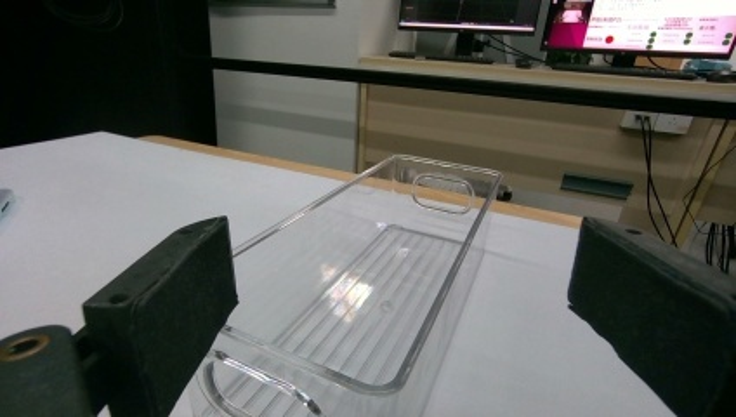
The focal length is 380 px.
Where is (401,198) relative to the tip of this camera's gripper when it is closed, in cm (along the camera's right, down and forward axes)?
(2.4, -1.5, 24.0)

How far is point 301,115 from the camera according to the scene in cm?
166.6

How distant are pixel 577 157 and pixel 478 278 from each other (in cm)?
121.7

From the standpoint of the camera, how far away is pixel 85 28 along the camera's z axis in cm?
129.6

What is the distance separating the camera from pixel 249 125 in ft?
5.916

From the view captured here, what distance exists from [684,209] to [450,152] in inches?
31.12

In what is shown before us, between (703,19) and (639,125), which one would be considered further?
(703,19)

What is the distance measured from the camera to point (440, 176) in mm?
327

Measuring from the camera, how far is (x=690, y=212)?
121.6 cm

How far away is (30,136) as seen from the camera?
126.0 cm

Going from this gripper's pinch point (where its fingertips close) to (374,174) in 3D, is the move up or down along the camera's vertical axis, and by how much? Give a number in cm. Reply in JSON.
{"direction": "up", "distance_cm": 3.3}

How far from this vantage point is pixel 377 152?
5.293 feet

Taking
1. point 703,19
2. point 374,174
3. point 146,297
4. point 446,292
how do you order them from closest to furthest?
point 146,297 < point 446,292 < point 374,174 < point 703,19

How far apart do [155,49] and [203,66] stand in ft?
0.588

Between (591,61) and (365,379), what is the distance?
180.2 cm

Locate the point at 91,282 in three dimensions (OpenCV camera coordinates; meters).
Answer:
(-0.195, 0.053, 0.264)

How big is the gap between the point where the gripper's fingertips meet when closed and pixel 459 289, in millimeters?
105

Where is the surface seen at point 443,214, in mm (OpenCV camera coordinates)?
(69, 6, 339)

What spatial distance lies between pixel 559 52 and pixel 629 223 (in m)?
0.785

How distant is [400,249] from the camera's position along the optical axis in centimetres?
33.0

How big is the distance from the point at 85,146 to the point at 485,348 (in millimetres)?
638

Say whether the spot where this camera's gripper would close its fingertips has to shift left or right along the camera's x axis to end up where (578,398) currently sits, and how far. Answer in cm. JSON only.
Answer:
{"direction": "right", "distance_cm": 10.3}

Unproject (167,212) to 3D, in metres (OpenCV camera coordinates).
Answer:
(-0.201, 0.005, 0.379)

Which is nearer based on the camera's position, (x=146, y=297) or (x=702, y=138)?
(x=146, y=297)

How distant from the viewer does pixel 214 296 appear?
8.7 cm

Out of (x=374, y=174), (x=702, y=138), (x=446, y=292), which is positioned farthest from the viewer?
(x=702, y=138)

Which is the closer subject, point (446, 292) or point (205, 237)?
point (205, 237)
